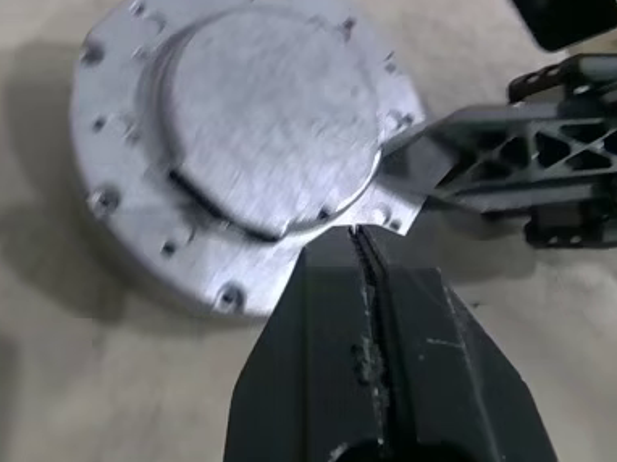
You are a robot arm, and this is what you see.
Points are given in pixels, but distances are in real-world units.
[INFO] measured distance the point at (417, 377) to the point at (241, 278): 9 centimetres
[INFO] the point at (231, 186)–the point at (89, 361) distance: 5 centimetres
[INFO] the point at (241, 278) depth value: 15 centimetres
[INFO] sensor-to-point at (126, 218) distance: 14 centimetres
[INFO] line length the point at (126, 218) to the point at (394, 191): 7 centimetres
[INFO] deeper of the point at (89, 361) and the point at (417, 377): The point at (89, 361)
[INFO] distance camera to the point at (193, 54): 15 centimetres
